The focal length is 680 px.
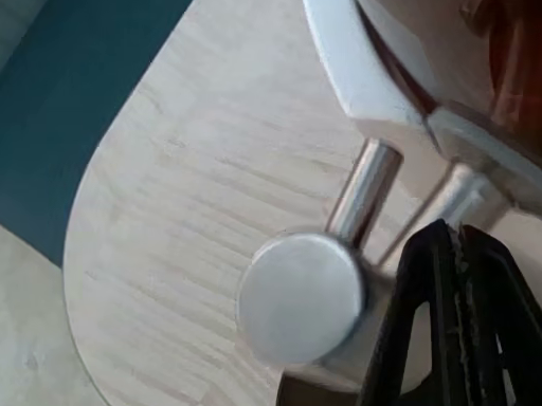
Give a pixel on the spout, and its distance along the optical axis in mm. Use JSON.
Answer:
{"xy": [302, 299], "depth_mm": 116}

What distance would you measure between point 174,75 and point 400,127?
1.297 feet

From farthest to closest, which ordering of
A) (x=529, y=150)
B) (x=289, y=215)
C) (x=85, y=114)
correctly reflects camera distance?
(x=85, y=114), (x=289, y=215), (x=529, y=150)

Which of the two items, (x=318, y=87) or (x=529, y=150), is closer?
(x=529, y=150)

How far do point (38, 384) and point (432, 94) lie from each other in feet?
4.958

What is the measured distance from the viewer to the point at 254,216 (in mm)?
445

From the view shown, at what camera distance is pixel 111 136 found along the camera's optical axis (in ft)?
1.732

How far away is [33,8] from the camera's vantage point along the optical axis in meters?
1.168

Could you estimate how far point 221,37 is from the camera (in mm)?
512

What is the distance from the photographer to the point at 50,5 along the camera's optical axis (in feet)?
3.789

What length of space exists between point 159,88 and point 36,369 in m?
1.158

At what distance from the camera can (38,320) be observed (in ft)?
5.092

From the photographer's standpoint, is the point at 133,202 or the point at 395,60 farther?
the point at 133,202

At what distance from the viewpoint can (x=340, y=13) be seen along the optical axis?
0.163 meters

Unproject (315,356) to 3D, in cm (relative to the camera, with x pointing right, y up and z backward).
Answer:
(0.7, -2.5, -11.2)

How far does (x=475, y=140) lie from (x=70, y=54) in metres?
1.035

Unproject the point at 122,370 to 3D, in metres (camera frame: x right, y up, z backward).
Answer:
(-0.095, -0.109, -0.455)

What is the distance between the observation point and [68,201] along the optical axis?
0.983m
